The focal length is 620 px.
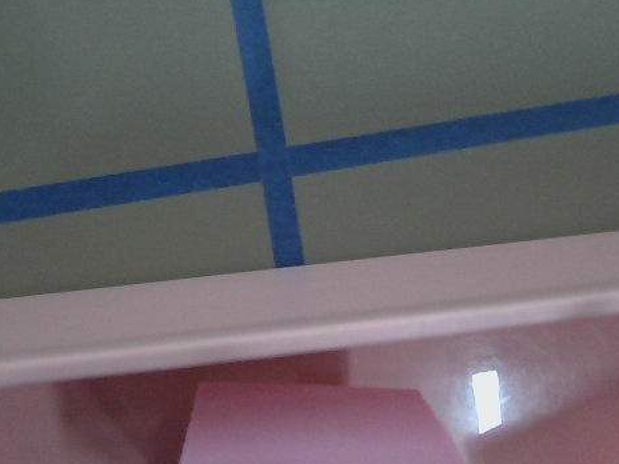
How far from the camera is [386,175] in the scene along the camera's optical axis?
0.207m

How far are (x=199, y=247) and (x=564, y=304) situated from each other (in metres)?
0.123

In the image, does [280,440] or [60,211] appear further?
[60,211]

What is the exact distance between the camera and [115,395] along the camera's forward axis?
0.203 m

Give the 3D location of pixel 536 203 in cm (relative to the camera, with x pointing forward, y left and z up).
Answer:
(21.4, -7.7, 1.0)

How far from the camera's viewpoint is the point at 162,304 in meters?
0.152

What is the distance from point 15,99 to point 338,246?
0.374 ft

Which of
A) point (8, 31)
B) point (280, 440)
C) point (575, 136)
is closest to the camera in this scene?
point (280, 440)

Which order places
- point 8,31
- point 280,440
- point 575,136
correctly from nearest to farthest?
point 280,440 < point 8,31 < point 575,136

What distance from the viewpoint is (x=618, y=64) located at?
0.692 feet

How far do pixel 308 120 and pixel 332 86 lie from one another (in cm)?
1.4

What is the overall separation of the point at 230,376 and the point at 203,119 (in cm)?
8.5

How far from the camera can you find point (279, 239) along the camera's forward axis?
20.6 centimetres

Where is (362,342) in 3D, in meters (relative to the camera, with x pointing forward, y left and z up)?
(0.107, -0.009, -0.019)

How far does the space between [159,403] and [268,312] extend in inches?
3.83

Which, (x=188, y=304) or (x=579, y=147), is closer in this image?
(x=188, y=304)

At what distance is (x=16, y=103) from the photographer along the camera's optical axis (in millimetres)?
190

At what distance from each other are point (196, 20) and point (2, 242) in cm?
9.5

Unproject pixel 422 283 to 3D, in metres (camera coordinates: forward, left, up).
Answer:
(0.146, -0.026, -0.012)

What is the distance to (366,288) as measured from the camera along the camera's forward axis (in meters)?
0.147

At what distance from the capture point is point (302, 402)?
0.160 meters

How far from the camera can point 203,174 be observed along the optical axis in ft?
0.656
